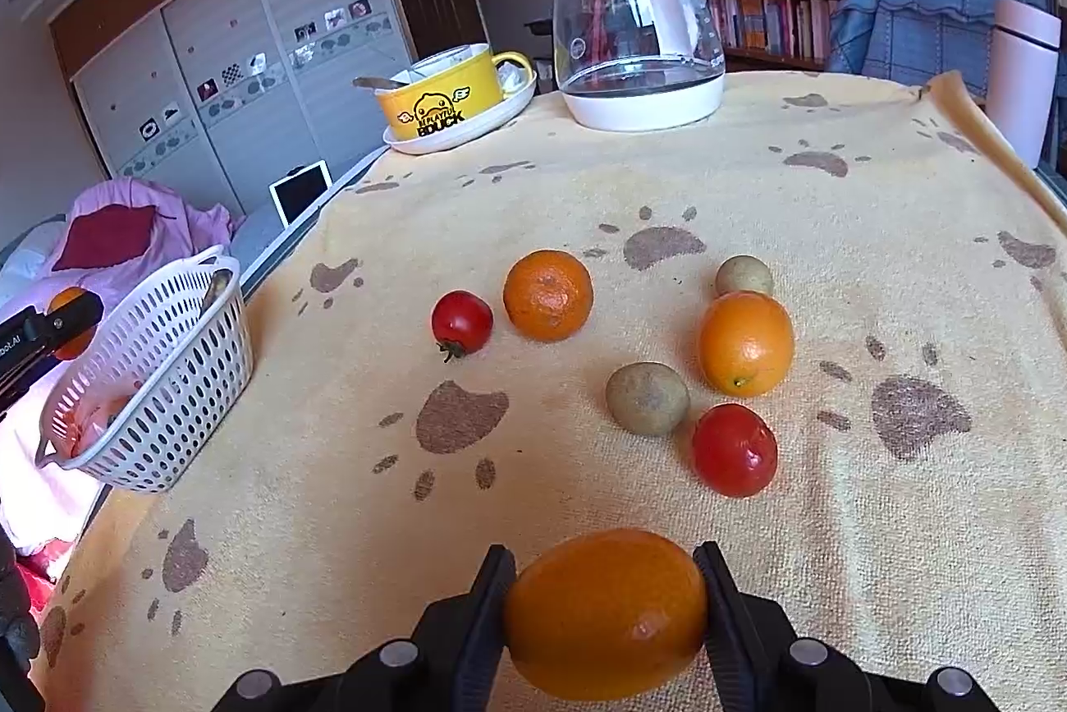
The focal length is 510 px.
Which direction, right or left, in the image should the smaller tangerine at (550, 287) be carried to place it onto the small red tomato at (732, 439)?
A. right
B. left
A.
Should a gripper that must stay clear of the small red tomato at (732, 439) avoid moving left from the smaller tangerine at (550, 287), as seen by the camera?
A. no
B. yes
A.
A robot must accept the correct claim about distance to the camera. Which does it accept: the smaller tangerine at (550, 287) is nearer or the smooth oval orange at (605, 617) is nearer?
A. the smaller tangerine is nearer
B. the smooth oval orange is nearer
B.
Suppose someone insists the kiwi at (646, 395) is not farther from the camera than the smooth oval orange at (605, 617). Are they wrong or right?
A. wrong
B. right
A.
